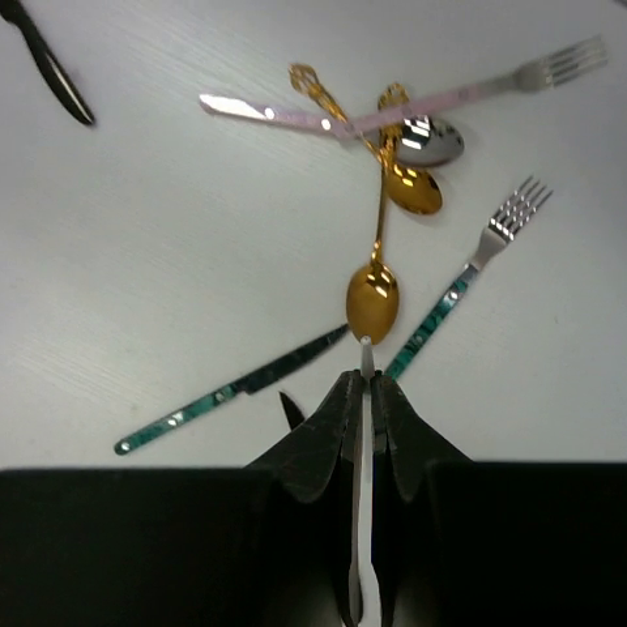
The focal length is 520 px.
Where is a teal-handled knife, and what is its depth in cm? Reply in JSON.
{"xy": [271, 372], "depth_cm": 43.0}
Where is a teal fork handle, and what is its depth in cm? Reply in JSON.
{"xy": [453, 294], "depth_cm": 41.9}
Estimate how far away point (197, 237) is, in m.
0.421
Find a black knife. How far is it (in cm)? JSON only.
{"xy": [52, 72], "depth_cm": 40.4}
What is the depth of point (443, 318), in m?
0.419
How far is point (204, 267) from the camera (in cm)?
42.4
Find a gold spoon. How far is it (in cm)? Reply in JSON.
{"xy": [413, 188], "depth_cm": 39.8}
